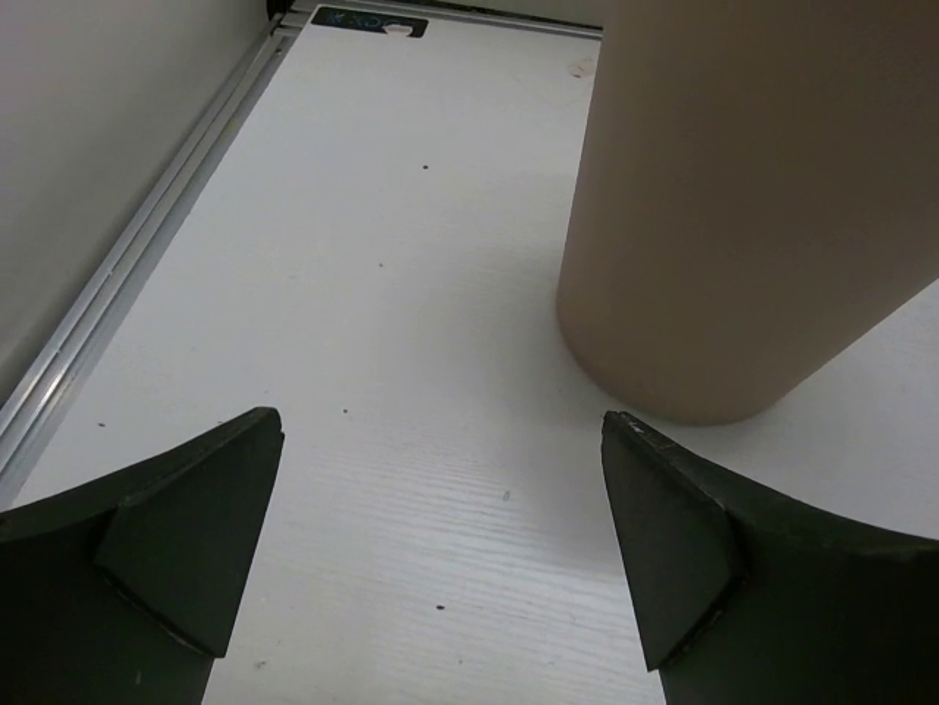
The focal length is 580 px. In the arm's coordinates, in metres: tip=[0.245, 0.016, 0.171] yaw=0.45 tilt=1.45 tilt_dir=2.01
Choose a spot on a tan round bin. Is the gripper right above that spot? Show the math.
Tan round bin: pixel (754, 221)
Where the gripper would land: (429, 568)
Error right in the image: about 0.108 m
Error up in the image: about 0.082 m
Image right, in the arm's axes = (cos(yaw), sin(yaw)) = (cos(0.45), sin(0.45)) = (0.900, 0.435)
Image up, in the arm's axes = (-sin(yaw), cos(yaw)) = (-0.435, 0.900)
Move = error right * image right + error up * image up = 0.108 * (0.900, 0.435) + 0.082 * (-0.435, 0.900) = (0.062, 0.121) m
New position = tip + move = (0.245, 0.016) + (0.062, 0.121) = (0.307, 0.137) m
Length of the move = sqrt(0.062^2 + 0.121^2) = 0.136 m
Lined up (within 0.02 m)? 0.136 >= 0.02, so no
